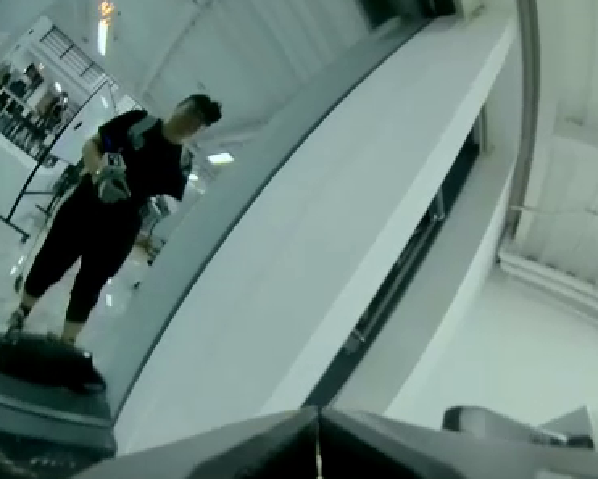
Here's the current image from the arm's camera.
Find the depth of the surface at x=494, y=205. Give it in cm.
Its depth is about 107.1 cm.

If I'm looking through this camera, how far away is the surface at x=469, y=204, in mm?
The depth is 1147 mm.

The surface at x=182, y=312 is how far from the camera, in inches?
It's about 19.3 in away.

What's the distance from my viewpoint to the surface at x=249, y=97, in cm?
That's 296.6 cm.

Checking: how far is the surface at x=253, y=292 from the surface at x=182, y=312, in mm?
It's about 211 mm.

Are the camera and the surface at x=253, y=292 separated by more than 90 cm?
No.

